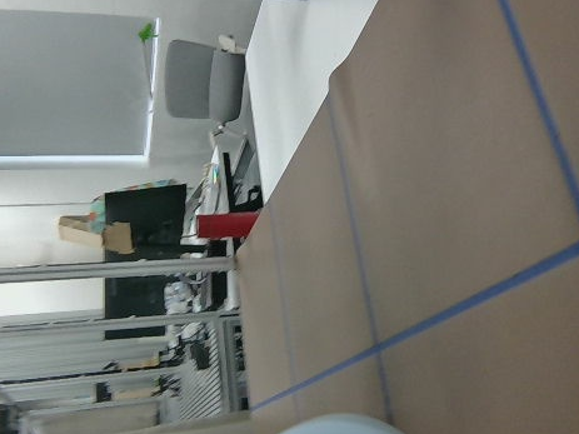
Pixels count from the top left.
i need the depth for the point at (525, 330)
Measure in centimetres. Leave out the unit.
50
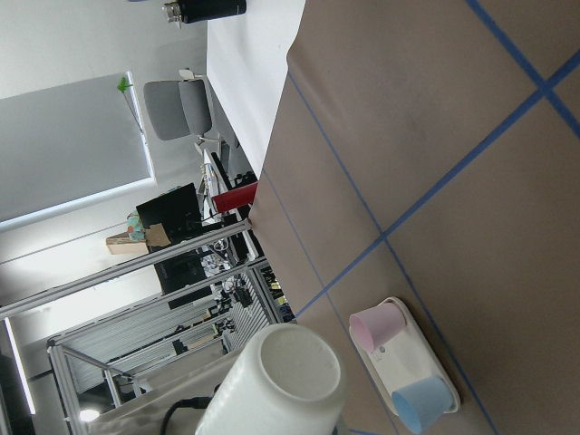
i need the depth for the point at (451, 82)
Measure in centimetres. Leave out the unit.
50
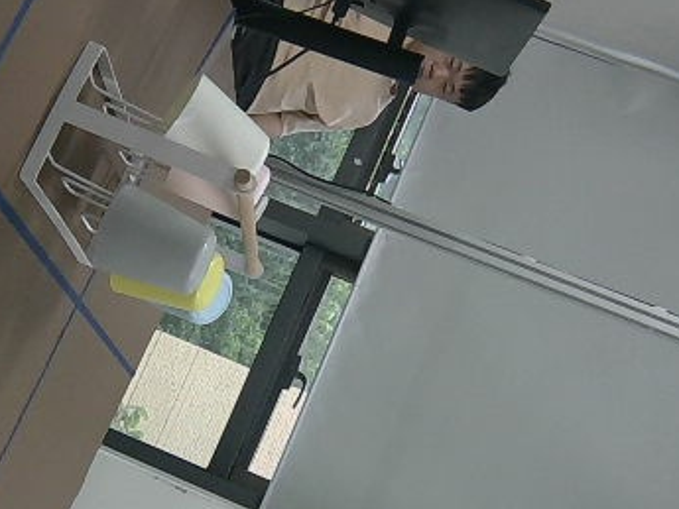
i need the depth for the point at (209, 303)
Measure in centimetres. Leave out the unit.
81
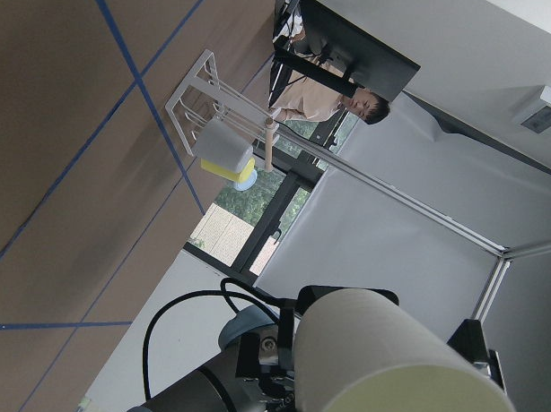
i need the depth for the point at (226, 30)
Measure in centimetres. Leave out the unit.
77
